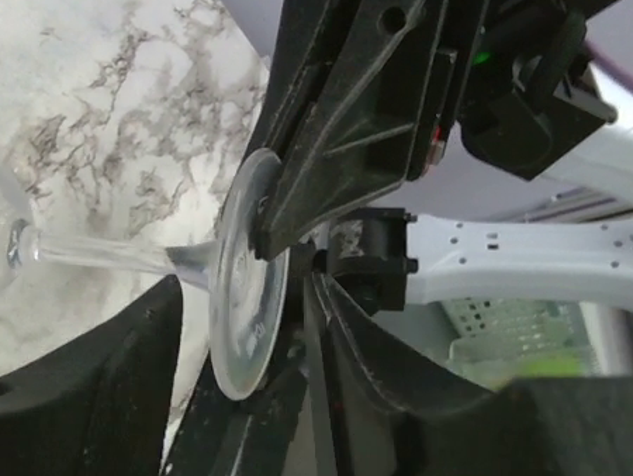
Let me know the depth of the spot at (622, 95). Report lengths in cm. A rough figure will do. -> 32 cm
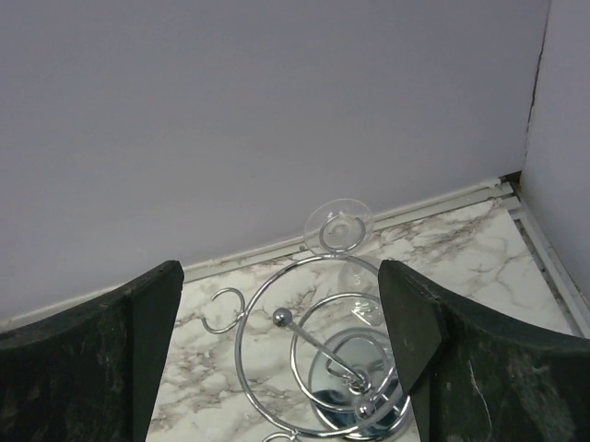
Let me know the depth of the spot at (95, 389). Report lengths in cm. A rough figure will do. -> 8 cm
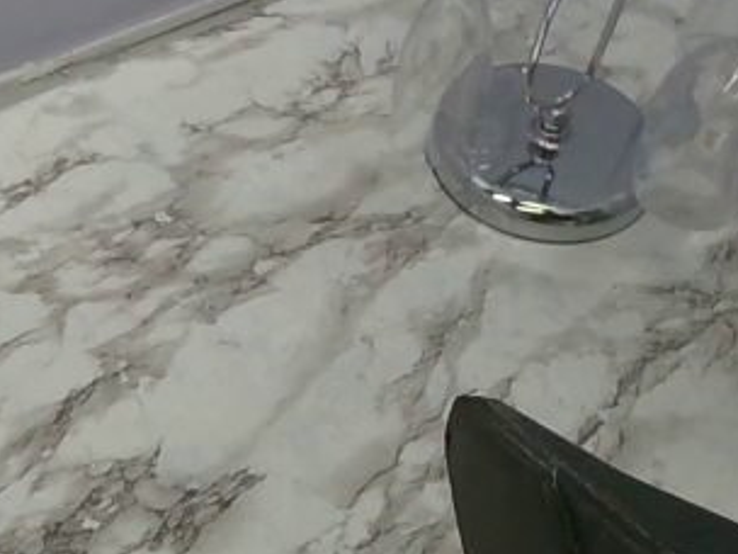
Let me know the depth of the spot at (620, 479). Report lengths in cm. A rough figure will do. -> 11 cm
